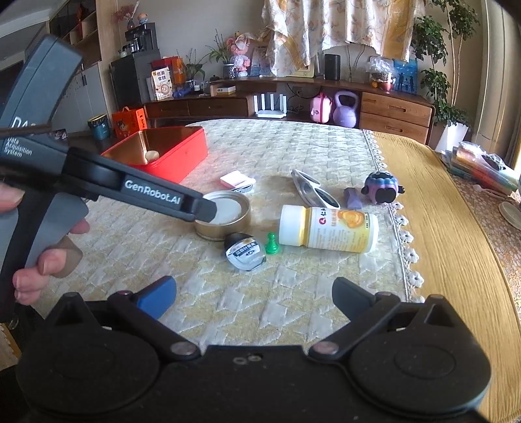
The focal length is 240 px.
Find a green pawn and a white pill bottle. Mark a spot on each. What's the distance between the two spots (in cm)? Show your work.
Green pawn: at (272, 247), depth ≈ 26.1 cm
White pill bottle: at (321, 228), depth ≈ 23.7 cm
Gap across the image ≈ 5.2 cm
Depth gap = 26.1 - 23.7 = 2.4 cm
Straight-line distance = sqrt(gap across the image^2 + depth gap^2) = sqrt(5.2^2 + 2.4^2) = 5.7 cm
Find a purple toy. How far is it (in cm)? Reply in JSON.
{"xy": [382, 187], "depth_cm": 29.2}
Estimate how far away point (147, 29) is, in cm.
170.6
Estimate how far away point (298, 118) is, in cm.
169.1
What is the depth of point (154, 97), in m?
1.986
